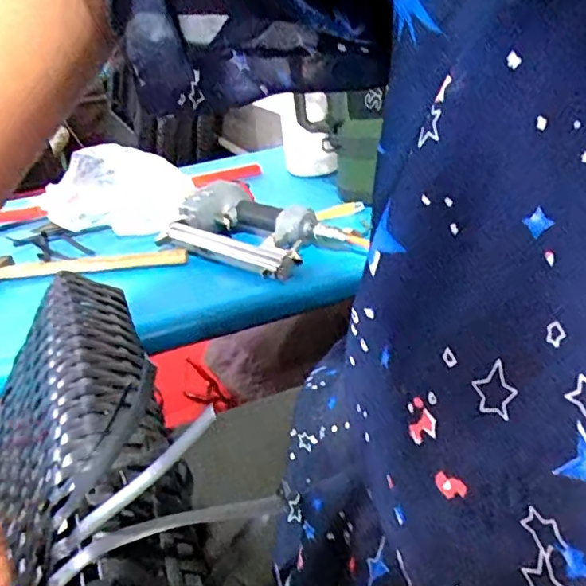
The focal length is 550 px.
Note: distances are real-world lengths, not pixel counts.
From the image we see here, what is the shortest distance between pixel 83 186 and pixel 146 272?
25.6cm

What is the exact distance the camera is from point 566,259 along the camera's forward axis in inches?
5.78

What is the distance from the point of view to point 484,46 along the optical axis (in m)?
0.164

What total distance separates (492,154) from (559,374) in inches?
2.71

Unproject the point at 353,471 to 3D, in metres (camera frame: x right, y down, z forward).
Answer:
(0.035, 0.105, 0.320)

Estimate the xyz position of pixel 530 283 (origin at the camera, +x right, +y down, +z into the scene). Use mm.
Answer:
(68, -3, 155)

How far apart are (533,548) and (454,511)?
2.8cm

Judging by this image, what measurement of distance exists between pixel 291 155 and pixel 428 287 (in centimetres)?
89.9

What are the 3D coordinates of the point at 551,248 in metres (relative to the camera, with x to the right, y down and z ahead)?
(0.072, -0.012, 0.152)

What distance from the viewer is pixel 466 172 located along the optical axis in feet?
0.573

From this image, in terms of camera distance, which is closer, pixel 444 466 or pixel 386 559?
pixel 444 466

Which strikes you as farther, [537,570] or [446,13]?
[446,13]

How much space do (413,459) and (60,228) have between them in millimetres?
832

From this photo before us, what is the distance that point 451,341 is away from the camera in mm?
178

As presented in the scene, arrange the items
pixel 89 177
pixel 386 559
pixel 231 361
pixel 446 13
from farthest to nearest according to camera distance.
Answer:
pixel 231 361
pixel 89 177
pixel 386 559
pixel 446 13

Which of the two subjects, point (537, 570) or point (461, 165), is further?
point (461, 165)

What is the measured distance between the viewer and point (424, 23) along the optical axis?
178 millimetres

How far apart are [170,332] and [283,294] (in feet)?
0.467

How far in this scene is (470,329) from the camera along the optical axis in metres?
0.172

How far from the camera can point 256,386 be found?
1121 millimetres

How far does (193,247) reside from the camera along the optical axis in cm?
75.9

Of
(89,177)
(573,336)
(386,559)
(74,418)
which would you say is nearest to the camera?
(573,336)

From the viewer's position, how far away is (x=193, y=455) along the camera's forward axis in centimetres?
44.7
